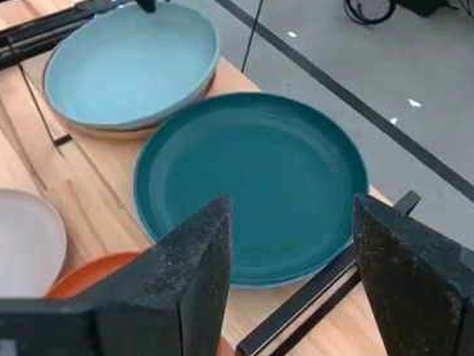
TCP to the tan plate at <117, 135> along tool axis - 28.4 centimeters.
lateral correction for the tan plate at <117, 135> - Left.
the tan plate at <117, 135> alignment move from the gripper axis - Left 15.0 centimeters / down 8.4 centimeters.
